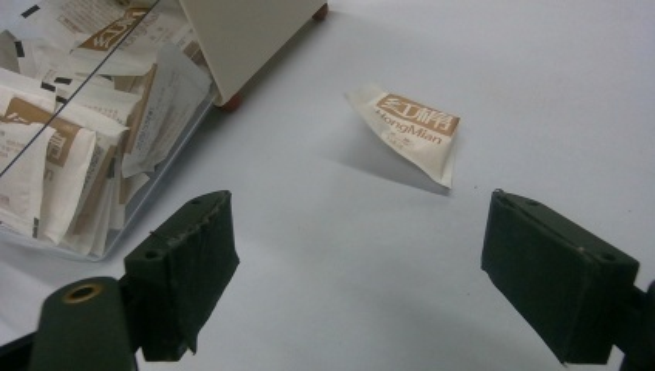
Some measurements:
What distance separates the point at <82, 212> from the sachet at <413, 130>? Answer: 15.7 cm.
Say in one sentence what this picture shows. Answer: A small cream and brown packet lies on a white surface in front of two dark gripper fingers, with a clear container full of similar packets at the upper left.
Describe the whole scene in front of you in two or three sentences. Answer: Your two dark gripper fingers reach in from the left and right over a white tabletop, where a single cream and brown packet printed with "HongMian" is lying. At the left, a transparent container holds many similar packets. Beside it, at the top, is part of a beige box-like object with small reddish-brown feet.
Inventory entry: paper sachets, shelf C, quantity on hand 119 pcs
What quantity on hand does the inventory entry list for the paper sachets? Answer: The entry lists 119 pcs on hand.
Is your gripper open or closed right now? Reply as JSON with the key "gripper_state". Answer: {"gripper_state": "open"}
